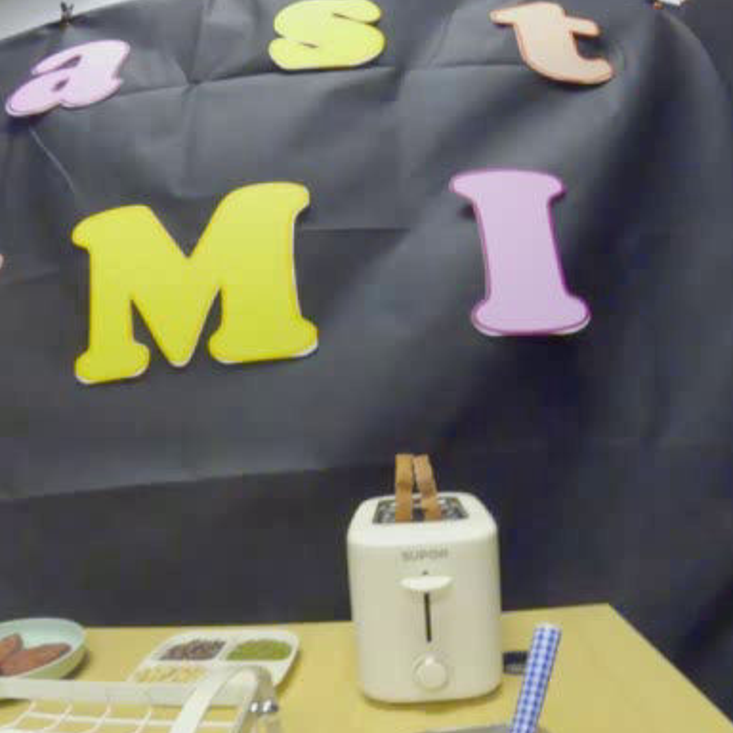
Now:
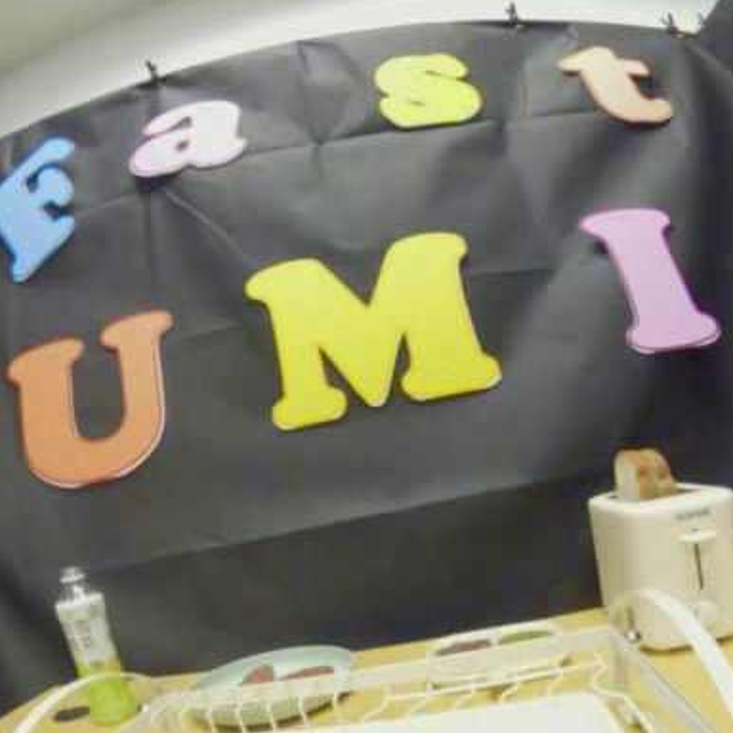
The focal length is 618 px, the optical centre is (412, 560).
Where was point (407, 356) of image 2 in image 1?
[219, 314]
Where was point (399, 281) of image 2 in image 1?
[227, 233]
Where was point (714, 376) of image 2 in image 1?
[578, 371]
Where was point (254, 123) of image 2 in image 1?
[138, 63]
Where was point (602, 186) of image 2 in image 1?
[494, 145]
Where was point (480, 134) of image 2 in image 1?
[369, 81]
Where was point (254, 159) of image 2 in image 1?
[122, 99]
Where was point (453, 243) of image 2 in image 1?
[295, 194]
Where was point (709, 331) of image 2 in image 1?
[575, 318]
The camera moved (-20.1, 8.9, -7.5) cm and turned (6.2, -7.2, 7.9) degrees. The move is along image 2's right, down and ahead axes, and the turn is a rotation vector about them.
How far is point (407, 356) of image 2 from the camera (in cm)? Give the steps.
In image 1: (219, 314)
Lens distortion: too large to triangulate
Depth ≈ 86.4 cm
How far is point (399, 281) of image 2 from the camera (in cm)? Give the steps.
In image 1: (227, 233)
Lens distortion: too large to triangulate
Depth ≈ 85.4 cm
